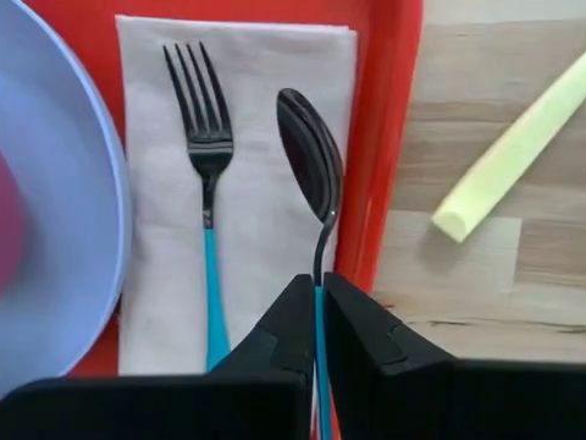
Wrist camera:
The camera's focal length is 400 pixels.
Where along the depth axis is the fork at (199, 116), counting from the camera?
20.9 cm
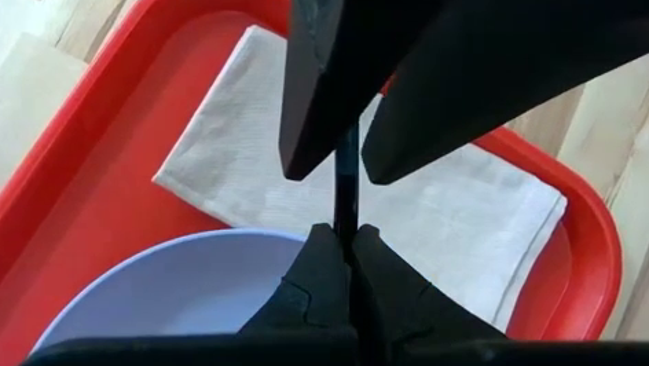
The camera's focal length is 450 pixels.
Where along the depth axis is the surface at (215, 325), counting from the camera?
27.4 cm
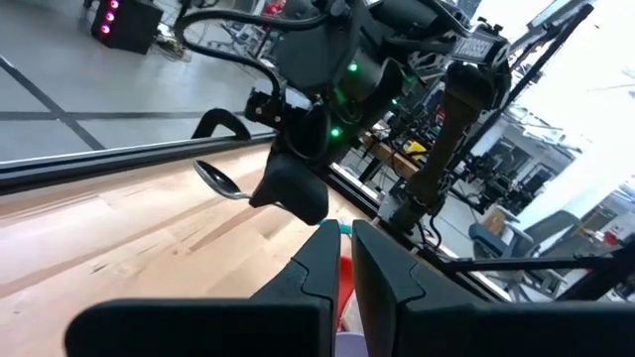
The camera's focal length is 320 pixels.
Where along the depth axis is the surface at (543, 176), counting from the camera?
418.2 cm
